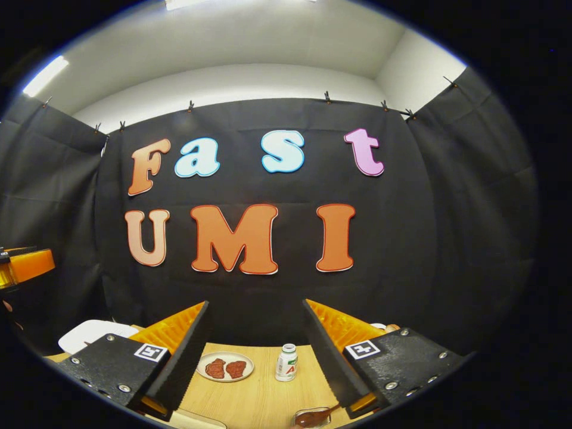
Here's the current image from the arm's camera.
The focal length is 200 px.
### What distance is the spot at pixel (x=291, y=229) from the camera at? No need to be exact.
From where the picture was taken, the spot at pixel (x=291, y=229) is about 0.75 m away.

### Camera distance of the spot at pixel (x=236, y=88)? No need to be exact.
The depth at the spot at pixel (x=236, y=88) is 0.90 m.

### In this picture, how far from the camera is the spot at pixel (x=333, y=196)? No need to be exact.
The spot at pixel (x=333, y=196) lies at roughly 0.77 m from the camera.

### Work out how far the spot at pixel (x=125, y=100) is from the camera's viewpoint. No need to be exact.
The range from the camera to the spot at pixel (x=125, y=100) is 0.72 m.

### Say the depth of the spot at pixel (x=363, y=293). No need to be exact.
Relative to the camera, the spot at pixel (x=363, y=293) sits at a depth of 0.72 m.

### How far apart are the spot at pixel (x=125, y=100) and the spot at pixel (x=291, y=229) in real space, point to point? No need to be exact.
Going straight from the spot at pixel (x=125, y=100) to the spot at pixel (x=291, y=229) covers 1.48 m.

